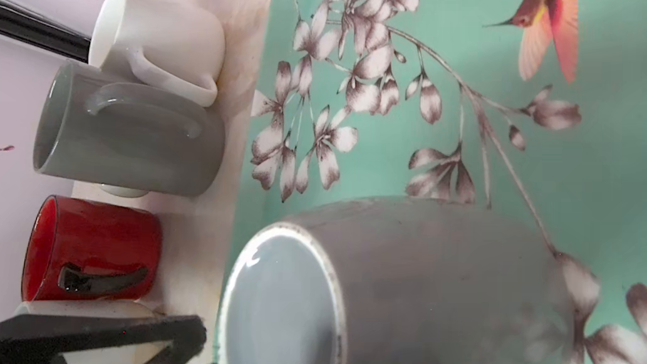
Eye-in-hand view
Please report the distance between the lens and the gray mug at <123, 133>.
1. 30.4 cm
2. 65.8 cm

1

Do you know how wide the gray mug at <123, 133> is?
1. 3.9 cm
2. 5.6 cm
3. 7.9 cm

3

